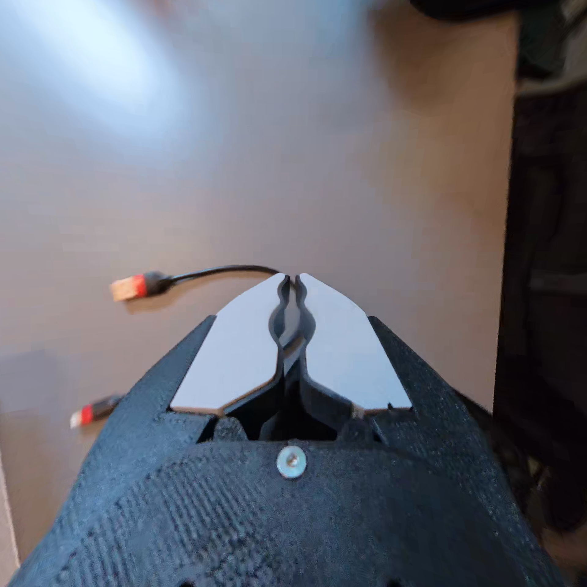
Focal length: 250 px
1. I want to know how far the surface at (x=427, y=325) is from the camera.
About 0.187 m
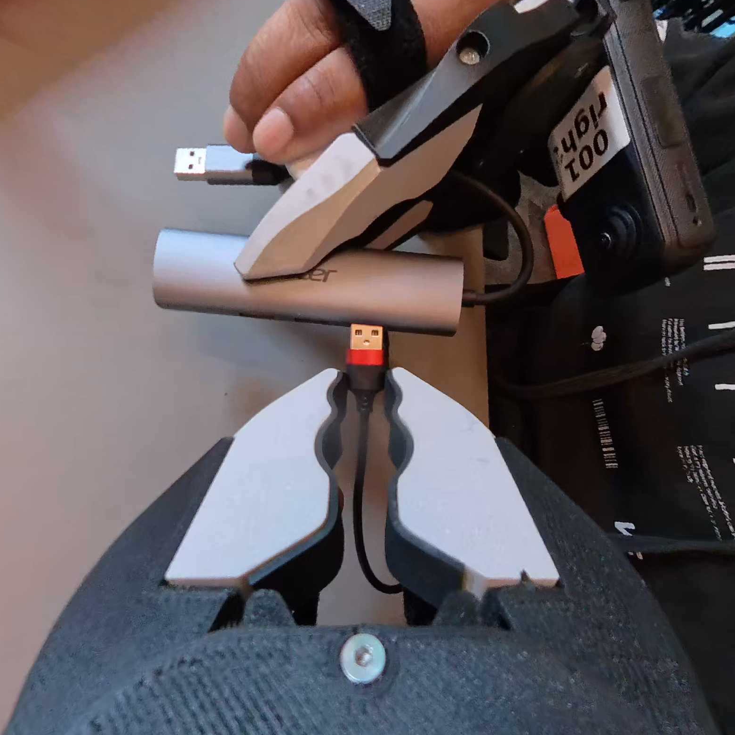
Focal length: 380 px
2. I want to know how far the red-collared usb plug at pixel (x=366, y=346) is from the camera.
About 0.140 m
